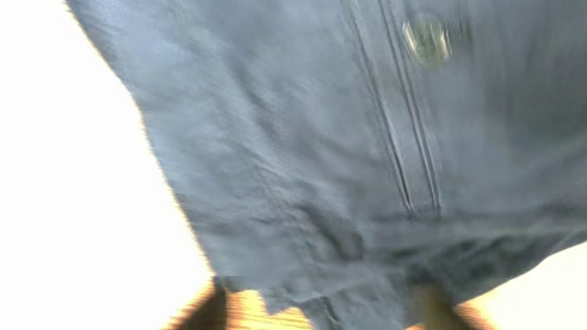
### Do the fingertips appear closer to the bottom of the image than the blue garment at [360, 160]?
yes

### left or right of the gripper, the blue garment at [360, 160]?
right

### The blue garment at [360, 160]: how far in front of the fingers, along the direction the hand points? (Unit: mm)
approximately 98 mm

